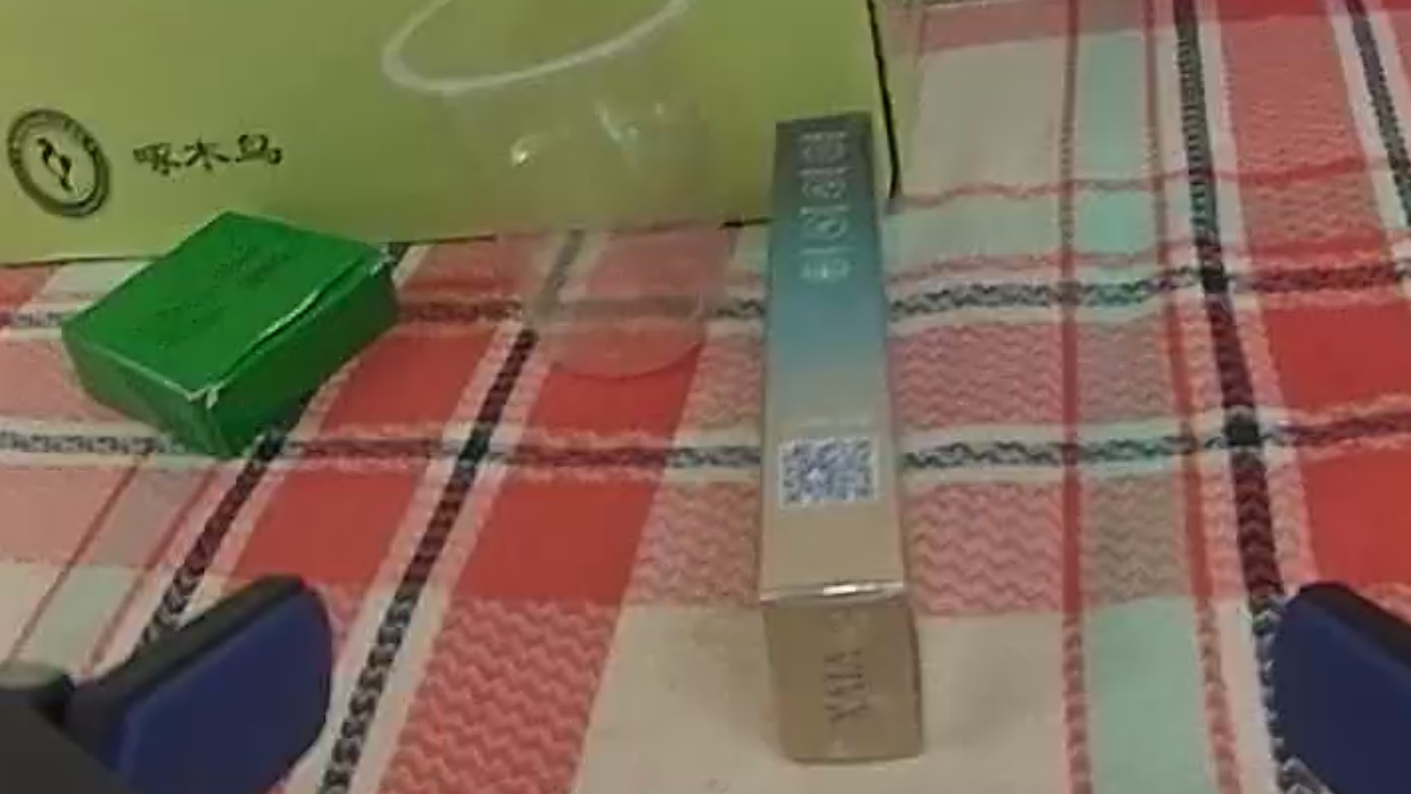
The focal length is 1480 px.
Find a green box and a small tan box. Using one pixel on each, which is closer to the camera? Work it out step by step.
Green box: at (102, 96), depth ≈ 36.3 cm
Small tan box: at (830, 463), depth ≈ 22.8 cm
Depths: 22.8 < 36.3
Closer to the camera: small tan box
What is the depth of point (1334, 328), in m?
0.295
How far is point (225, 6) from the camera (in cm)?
34.3
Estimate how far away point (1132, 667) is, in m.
0.228
